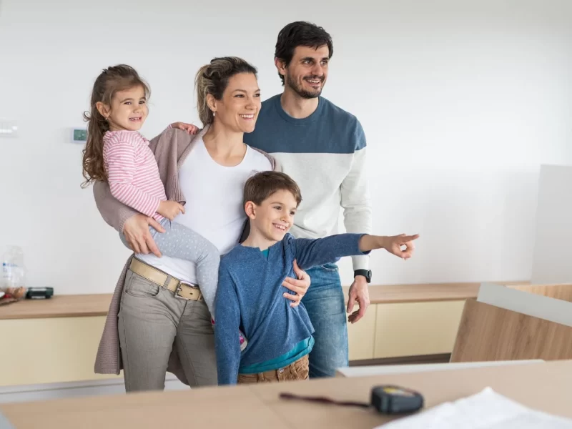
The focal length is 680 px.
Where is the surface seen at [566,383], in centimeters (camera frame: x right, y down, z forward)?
(52, 32, 126)

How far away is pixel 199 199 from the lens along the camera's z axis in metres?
2.08

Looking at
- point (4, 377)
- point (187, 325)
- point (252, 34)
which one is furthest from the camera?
point (252, 34)

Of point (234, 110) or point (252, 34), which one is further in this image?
point (252, 34)

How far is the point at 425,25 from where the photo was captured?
4172 mm

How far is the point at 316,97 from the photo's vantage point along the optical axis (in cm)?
236

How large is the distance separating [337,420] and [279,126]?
1459mm

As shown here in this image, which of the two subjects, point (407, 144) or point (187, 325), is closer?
point (187, 325)

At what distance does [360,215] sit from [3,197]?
6.34 ft

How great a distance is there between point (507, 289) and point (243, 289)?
3.22 ft

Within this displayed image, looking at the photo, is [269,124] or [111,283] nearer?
[269,124]

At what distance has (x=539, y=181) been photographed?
4.20 meters

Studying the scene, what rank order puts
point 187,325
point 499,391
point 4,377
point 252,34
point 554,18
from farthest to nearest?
1. point 554,18
2. point 252,34
3. point 4,377
4. point 187,325
5. point 499,391

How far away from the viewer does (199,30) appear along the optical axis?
3.65 meters

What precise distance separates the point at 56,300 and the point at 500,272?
9.38 ft

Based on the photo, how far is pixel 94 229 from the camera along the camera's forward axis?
355cm

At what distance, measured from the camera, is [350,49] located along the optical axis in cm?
398

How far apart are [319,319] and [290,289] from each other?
254 millimetres

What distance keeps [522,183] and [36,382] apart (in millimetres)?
3221

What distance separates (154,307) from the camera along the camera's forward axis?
2027mm

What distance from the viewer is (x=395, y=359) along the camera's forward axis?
4.11 m

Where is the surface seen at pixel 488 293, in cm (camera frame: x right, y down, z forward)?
(74, 29, 246)

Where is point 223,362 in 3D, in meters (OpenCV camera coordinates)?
(-0.18, 0.44, 1.99)
